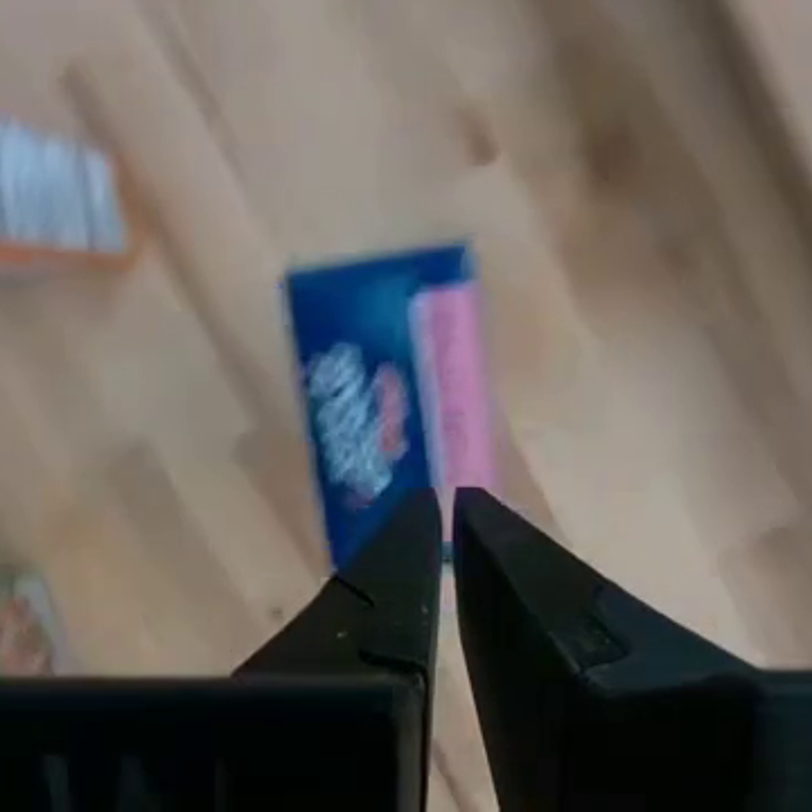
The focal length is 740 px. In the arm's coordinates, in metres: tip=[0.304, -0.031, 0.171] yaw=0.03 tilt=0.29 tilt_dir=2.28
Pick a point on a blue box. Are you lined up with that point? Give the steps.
Blue box: at (382, 395)
Going straight down, the gripper lands at: (477, 456)
Error right in the image ≈ -0.021 m
Error up in the image ≈ 0.013 m
Image right, in the arm's axes = (cos(yaw), sin(yaw)) = (cos(0.03), sin(0.03)) = (1.000, 0.030)
Image up, in the arm's axes = (-sin(yaw), cos(yaw)) = (-0.030, 1.000)
Move = error right · image right + error up · image up = -0.021 · (1.000, 0.030) + 0.013 · (-0.030, 1.000) = (-0.021, 0.012) m
New position = tip + move = (0.304, -0.031) + (-0.021, 0.012) = (0.283, -0.019) m
Length of the move = √((-0.021)² + 0.012²) = 0.024 m
Lined up (within 0.02 m)? 0.024 ≥ 0.02, so no
